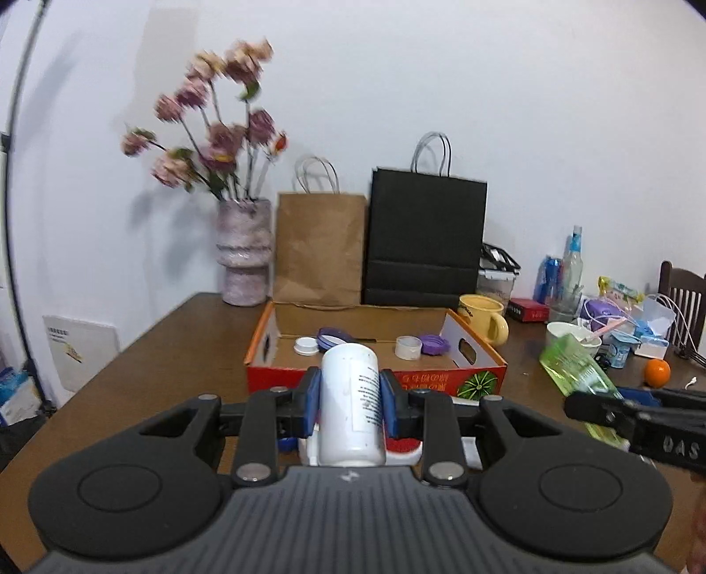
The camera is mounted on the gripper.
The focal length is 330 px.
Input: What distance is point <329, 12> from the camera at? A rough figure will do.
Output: Roughly 62 centimetres.
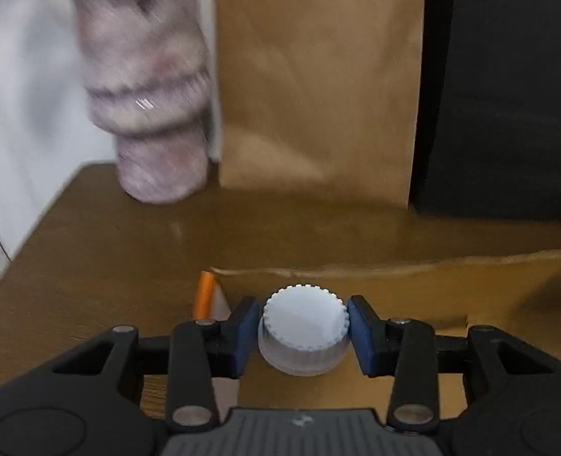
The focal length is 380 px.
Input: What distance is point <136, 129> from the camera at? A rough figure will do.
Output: Roughly 33 centimetres.
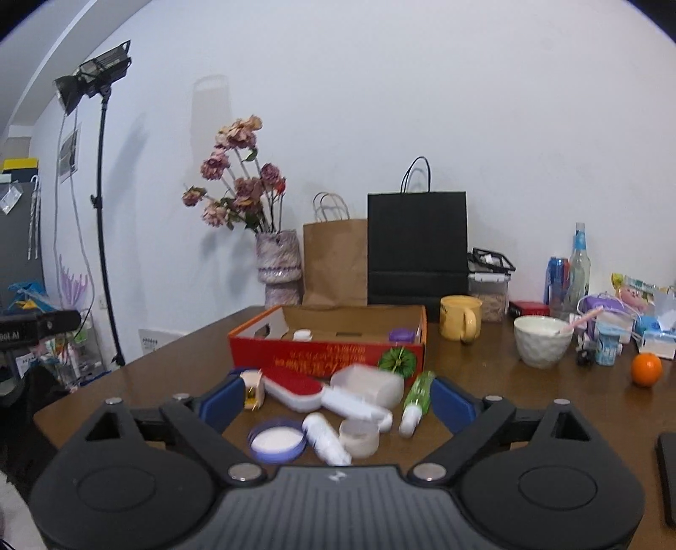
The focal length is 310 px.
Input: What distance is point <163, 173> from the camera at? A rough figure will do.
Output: Roughly 109 centimetres.
